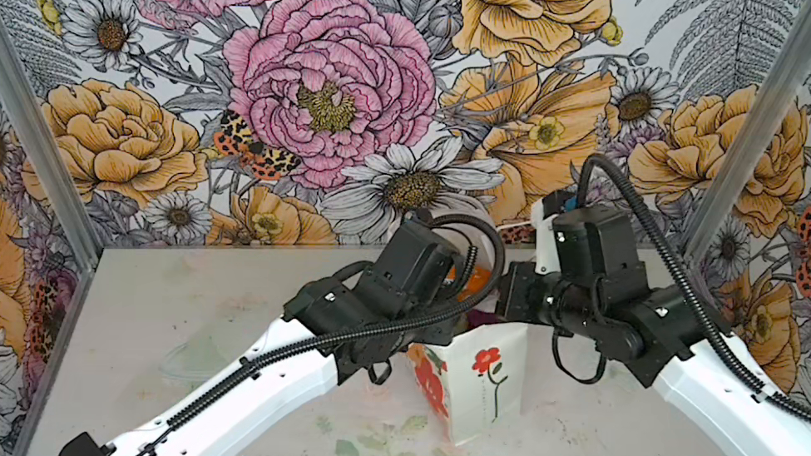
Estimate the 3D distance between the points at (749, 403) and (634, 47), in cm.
69.0
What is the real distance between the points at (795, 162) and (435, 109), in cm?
57.3
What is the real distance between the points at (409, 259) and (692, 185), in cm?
85.9
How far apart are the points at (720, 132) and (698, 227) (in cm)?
20.3
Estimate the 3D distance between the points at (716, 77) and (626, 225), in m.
0.628
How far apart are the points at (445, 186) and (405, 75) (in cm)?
23.4
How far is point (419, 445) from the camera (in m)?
0.970
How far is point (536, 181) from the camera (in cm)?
115.8
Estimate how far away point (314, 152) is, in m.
1.095
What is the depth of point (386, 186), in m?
1.157
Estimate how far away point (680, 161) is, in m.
1.138
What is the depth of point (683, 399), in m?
0.515
